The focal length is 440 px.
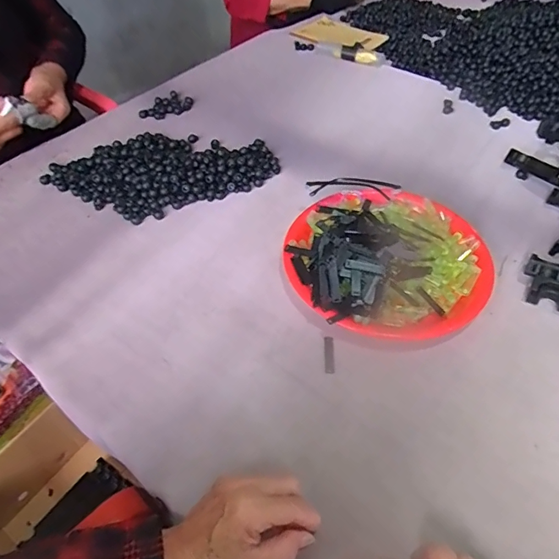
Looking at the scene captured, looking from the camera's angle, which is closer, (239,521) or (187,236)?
(239,521)

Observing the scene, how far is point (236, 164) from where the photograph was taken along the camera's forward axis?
72.3 centimetres

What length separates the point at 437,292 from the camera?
0.538 meters

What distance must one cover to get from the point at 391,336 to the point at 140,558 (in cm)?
33.0

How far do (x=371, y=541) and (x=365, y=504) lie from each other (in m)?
0.029

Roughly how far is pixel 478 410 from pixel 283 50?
94.0 centimetres

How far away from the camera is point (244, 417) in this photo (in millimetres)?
447

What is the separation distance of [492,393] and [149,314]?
402 mm

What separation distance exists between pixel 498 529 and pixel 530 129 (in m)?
0.730

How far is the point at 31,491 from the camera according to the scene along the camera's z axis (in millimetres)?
877

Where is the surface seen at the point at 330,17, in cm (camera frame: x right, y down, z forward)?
(14.6, -75.3, 125.9)

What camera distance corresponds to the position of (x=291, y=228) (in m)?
0.616

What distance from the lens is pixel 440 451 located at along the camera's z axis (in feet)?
1.421

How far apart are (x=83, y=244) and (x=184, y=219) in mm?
148

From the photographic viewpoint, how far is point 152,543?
0.348 meters

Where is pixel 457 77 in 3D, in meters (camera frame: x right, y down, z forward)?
(0.382, -0.435, 0.943)

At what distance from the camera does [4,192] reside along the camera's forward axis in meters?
0.714

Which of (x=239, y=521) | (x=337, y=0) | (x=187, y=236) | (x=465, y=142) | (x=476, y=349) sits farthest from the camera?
(x=337, y=0)

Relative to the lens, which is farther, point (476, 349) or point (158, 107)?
point (158, 107)

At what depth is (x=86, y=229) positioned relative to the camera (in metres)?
0.647

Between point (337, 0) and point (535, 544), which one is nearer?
point (535, 544)

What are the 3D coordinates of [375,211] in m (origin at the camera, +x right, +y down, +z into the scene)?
(0.133, -0.094, 0.610)

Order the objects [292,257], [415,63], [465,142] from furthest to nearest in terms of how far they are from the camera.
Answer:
[415,63] → [465,142] → [292,257]
